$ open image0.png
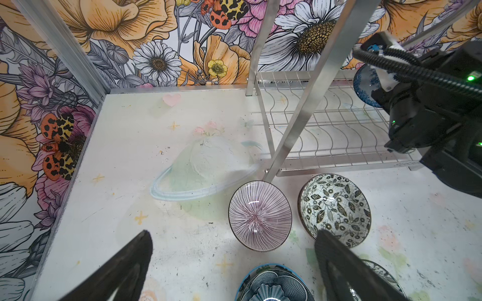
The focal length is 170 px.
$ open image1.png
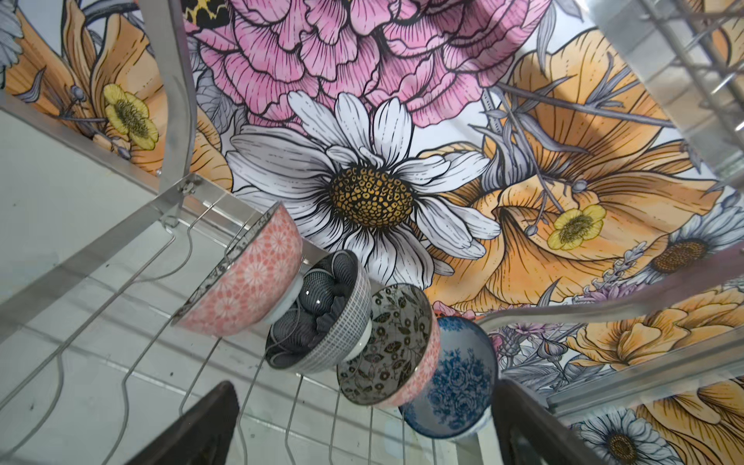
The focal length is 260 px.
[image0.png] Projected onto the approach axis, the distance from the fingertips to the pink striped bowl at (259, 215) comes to 18.6 centimeters.
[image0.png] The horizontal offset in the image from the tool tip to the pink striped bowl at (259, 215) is 5.3 centimeters right.
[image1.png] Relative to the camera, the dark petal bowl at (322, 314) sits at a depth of 28.3 centimeters.
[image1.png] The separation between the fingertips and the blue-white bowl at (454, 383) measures 25.0 centimeters.
